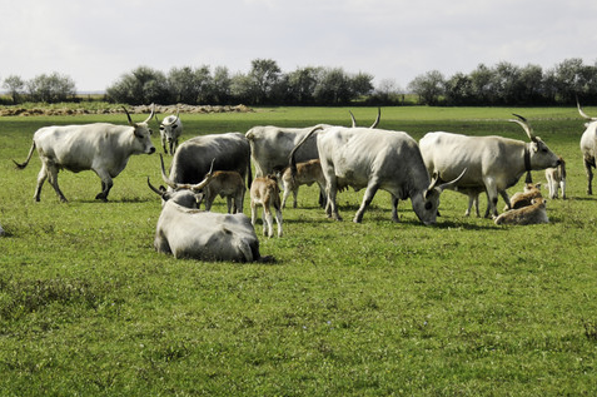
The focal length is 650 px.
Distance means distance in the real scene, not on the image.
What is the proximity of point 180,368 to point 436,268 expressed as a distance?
6878 millimetres

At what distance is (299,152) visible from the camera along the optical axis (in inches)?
935

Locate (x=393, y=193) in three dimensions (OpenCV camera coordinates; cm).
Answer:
(269, -15, 1907)

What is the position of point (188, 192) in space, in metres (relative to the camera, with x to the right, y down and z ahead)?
(-2.73, -0.15, 15.89)

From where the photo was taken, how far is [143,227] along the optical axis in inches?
678

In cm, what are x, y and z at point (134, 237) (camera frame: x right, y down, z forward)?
(-410, 97, 1594)

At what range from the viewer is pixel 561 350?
9407mm

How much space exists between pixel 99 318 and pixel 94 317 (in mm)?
106

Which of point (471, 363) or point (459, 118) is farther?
point (459, 118)

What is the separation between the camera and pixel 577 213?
68.2 ft

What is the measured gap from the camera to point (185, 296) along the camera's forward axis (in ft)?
36.5

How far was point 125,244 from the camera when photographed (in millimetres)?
15068

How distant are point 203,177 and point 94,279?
26.5ft

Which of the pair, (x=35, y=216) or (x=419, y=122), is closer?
(x=35, y=216)

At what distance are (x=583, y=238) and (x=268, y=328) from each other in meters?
9.93

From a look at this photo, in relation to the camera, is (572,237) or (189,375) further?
(572,237)

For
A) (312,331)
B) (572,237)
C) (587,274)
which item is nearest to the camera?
(312,331)

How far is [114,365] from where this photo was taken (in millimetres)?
8343

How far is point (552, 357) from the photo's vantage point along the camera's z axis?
9.14 meters

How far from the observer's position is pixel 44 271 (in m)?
12.5

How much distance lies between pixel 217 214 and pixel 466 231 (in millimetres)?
7117

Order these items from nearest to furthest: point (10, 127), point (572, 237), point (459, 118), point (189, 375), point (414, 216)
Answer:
point (189, 375), point (572, 237), point (414, 216), point (10, 127), point (459, 118)

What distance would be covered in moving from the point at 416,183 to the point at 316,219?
302 centimetres
